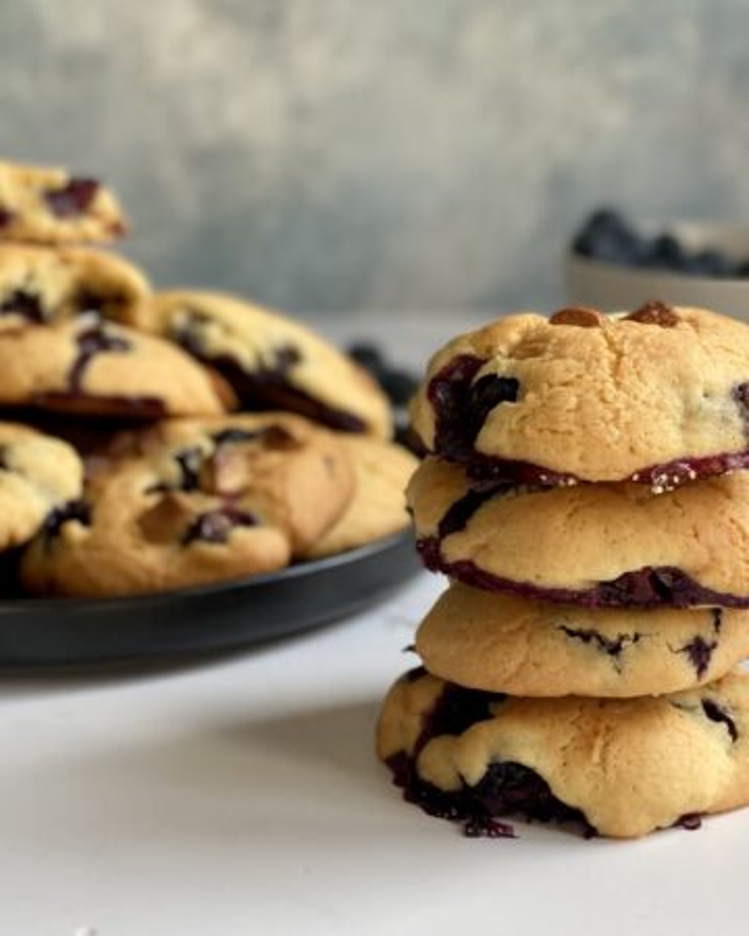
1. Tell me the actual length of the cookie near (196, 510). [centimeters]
7.6 cm.
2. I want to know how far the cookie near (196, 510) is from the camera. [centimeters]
59.7 cm.
